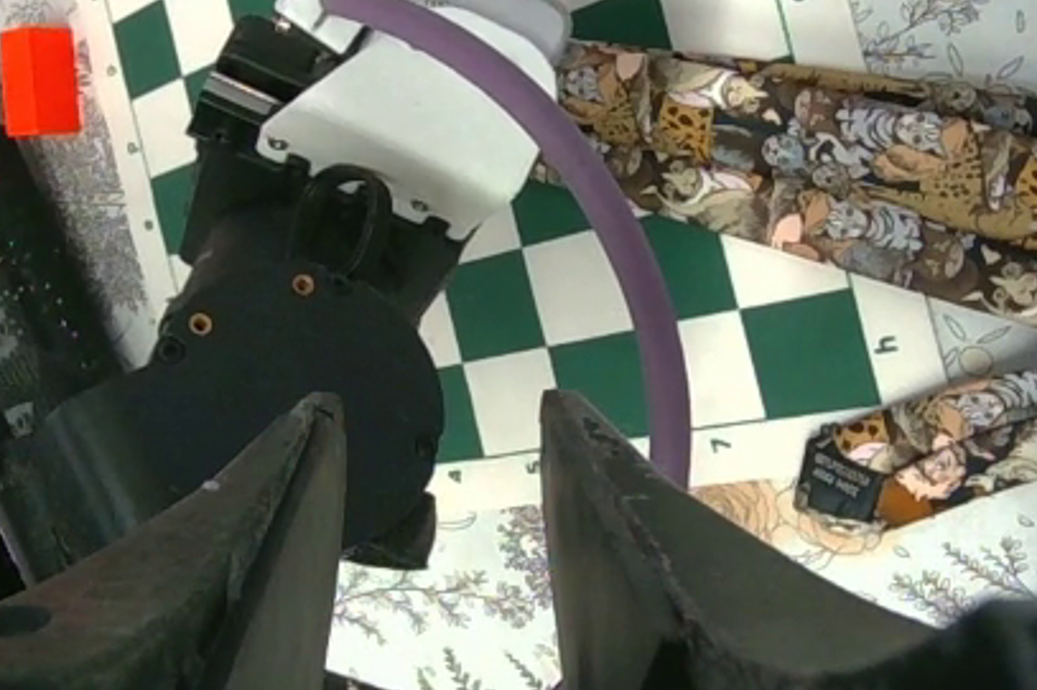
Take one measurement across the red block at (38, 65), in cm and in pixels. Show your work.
Actual size ~ 5.0 cm
Edges: (35, 26), (44, 133)
Apparent size = sqrt((44 - 35)**2 + (133 - 26)**2) = 107 px
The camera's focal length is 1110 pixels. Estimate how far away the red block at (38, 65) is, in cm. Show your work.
Distance = focal length * actual size / apparent size = 1110 * 5.0 / 107 = 51.9 cm
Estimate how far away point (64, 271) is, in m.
0.532
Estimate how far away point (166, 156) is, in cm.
50.1
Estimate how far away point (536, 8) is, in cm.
24.3
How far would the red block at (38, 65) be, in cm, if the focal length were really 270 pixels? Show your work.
Distance = focal length * actual size / apparent size = 270 * 5.0 / 107 = 12.6 cm
